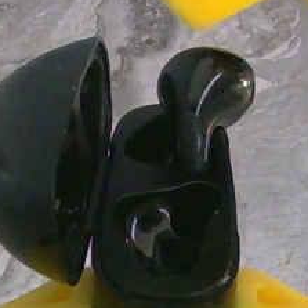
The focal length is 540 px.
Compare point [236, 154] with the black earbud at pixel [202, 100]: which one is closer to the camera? Pretty sure it's the black earbud at pixel [202, 100].
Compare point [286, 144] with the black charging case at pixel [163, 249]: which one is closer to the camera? Pretty sure it's the black charging case at pixel [163, 249].
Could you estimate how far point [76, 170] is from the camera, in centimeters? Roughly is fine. Somewhere near 7 cm.
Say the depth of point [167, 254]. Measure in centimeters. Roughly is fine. Looks like 8 cm.
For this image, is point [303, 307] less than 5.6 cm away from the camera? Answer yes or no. No.
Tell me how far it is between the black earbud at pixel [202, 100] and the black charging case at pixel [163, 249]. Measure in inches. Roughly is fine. Straight line: 1 in.
